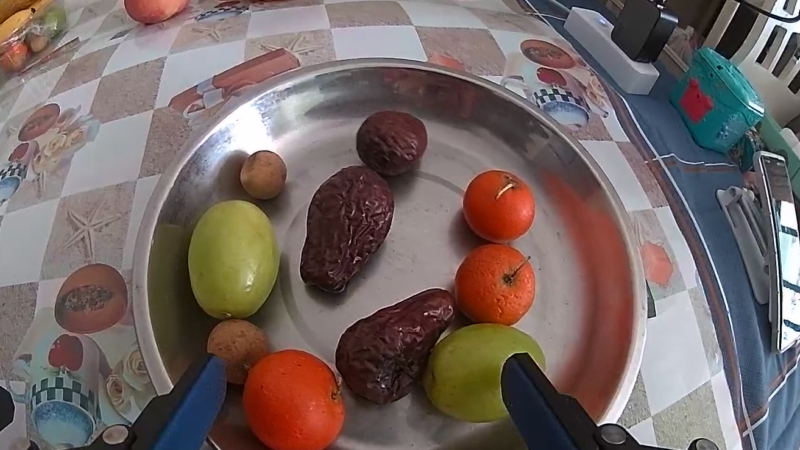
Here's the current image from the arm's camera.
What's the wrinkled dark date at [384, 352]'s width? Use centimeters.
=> 3.0
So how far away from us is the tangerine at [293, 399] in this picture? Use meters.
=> 0.115
